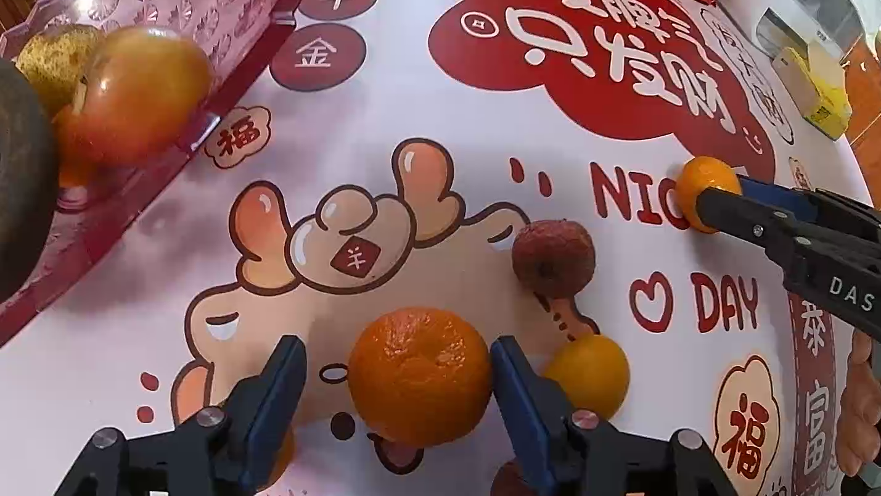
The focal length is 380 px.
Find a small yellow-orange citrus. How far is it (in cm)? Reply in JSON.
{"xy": [589, 376], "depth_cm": 10.9}
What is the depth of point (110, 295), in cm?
13.9
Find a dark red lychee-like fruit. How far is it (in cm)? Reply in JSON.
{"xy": [553, 257], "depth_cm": 12.7}
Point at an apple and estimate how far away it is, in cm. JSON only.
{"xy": [132, 95], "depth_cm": 10.9}
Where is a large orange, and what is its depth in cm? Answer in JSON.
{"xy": [417, 376], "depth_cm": 9.8}
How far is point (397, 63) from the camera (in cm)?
19.3
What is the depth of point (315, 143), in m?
0.170
